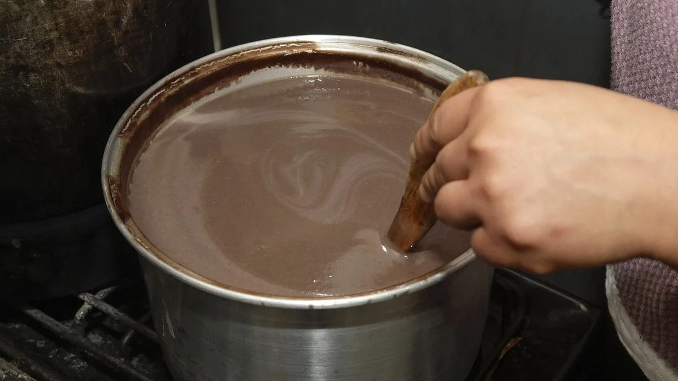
> How much further from the camera does the spot at pixel x=330, y=83 appear to be than the spot at pixel x=511, y=159?
30.1 centimeters.
> Give me the range from the camera to the wooden stirring stick at pixel x=413, y=202.
61.2 centimeters.
> Checking: how far is the wooden stirring stick at pixel x=413, y=202 from the spot at pixel x=630, y=232?
15.5 centimeters.
> Depth reading at the spot at pixel x=630, y=232?
49.5 centimeters.
> Quick one: depth of the spot at pixel x=373, y=222?
67.3 centimeters.
> Distance of the spot at pixel x=373, y=222 relative to the spot at pixel x=330, y=83?
16.7 centimeters.
